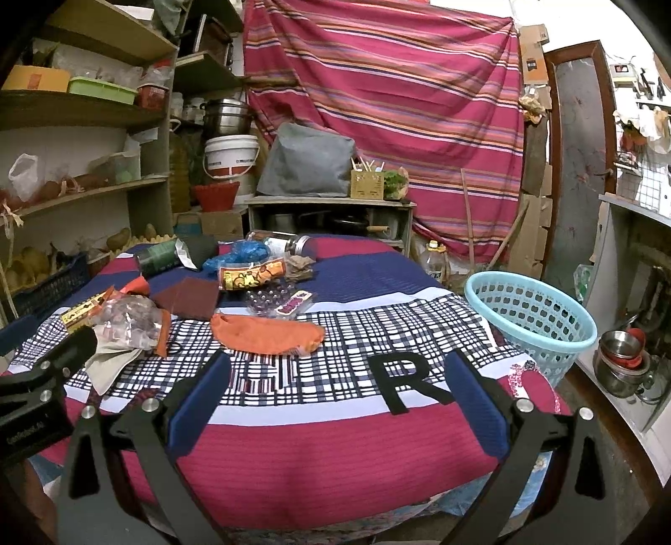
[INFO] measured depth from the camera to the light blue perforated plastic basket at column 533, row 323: 40.8cm.
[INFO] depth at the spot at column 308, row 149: 109.5cm.
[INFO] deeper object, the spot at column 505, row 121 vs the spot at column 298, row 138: The spot at column 505, row 121.
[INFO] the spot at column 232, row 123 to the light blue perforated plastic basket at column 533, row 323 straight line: 146.4cm.
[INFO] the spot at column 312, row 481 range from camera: 12.5cm.
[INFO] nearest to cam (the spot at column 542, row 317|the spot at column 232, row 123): The spot at column 542, row 317.
